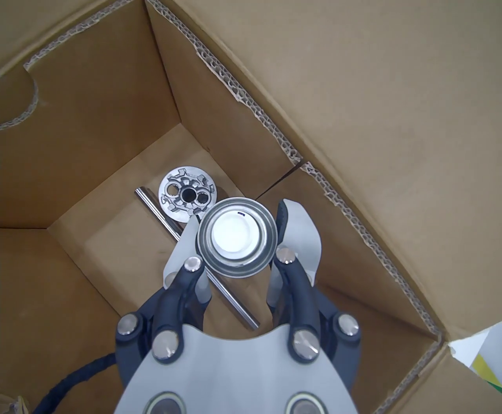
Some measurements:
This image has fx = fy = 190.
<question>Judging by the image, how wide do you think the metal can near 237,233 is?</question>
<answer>~4.0 cm.</answer>
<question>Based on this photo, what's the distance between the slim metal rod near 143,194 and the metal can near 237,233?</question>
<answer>~18.5 cm.</answer>
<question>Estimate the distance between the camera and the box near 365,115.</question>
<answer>~8.4 cm.</answer>
